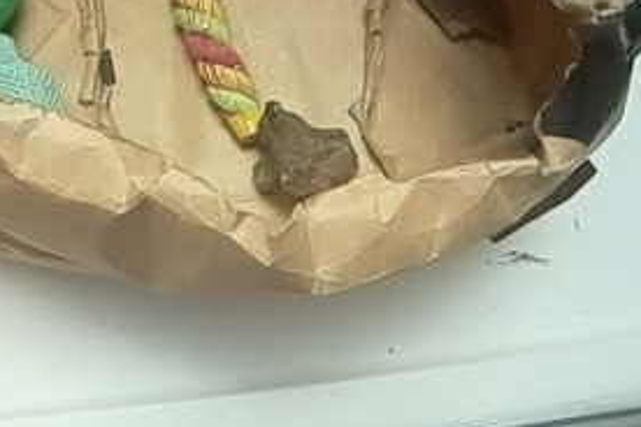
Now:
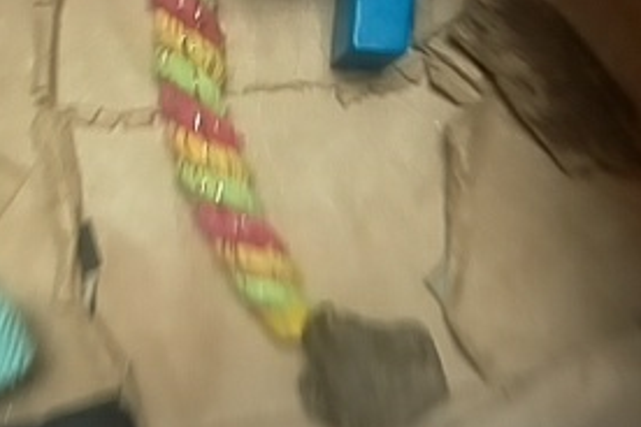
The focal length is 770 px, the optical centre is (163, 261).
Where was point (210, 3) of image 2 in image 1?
out of view
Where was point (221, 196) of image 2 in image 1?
[205, 30]
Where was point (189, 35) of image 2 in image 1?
out of view
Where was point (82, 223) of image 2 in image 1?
[104, 50]
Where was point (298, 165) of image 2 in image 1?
[261, 22]
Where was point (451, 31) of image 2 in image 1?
out of view
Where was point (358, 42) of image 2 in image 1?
out of view
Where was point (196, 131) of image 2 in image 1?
out of view
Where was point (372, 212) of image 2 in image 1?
[312, 57]
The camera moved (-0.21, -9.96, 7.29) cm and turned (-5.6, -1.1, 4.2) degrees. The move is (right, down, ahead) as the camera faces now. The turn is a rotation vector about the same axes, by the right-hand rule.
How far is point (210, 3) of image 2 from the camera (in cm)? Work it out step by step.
Match in image 1: out of view, so can't triangulate
Estimated depth ≈ 21.1 cm
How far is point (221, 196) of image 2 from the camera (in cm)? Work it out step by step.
Match in image 1: (205, 30)
Lens distortion: small
Without the rotation = (205, 30) rotated by (5.6, 1.1, -4.2) degrees = (201, -58)
Disparity in y = -58 - 196 = -254 px
Pixels from centre = -58 - 261 = -319 px
Depth = (focal length × move down - pixels from centre × move ahead) / disparity = (770 × (-9.96) - (-319) × 7.29) / (-254) = (-7669.2 - (-2325.51)) / (-254) = -5343.69 / (-254) = 21.0 cm
